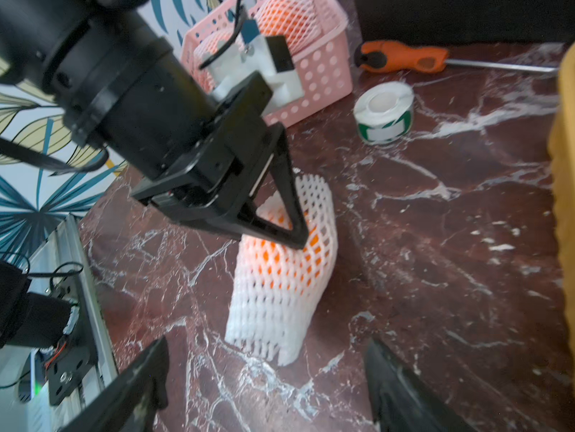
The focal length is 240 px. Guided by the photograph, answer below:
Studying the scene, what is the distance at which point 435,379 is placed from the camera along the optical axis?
167 millimetres

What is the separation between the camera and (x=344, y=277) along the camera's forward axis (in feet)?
0.714

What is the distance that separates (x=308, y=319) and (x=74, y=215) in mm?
657

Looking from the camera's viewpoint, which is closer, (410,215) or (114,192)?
(410,215)

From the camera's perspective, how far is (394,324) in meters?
0.188

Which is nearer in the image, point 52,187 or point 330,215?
point 330,215

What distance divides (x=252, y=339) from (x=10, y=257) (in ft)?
2.262

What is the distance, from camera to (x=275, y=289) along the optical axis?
15.8 cm

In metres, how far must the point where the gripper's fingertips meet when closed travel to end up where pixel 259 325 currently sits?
0.060

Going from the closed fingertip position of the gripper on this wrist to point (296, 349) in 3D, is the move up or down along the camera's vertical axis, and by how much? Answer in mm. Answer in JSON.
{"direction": "down", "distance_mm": 29}

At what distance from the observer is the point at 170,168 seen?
111mm

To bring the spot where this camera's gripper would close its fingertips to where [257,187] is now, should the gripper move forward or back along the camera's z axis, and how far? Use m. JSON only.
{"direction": "forward", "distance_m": 0.031}

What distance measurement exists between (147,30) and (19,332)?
38.2 cm

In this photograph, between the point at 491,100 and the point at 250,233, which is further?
the point at 491,100

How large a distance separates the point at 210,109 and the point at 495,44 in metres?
0.304

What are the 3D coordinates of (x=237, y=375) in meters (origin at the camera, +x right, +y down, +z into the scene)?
(-0.046, 0.133, 0.215)

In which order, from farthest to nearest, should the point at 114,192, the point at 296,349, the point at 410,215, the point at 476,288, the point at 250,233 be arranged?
the point at 114,192
the point at 410,215
the point at 476,288
the point at 296,349
the point at 250,233

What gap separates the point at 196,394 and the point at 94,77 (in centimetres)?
24.6

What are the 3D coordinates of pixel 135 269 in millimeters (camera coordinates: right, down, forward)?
(-226, 74, 339)

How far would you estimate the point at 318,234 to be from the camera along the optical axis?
0.592 feet

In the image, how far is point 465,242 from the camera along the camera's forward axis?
0.195 metres

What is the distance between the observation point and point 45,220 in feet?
1.665

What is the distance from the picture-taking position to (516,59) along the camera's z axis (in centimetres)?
24.6

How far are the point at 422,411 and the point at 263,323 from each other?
10.2 cm

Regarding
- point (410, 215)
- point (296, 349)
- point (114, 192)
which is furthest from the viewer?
point (114, 192)

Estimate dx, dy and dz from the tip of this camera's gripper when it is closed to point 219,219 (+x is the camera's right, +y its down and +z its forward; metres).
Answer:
(-0.023, -0.048, 0.013)

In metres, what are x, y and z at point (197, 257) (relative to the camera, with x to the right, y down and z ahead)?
(-0.116, 0.049, 0.300)
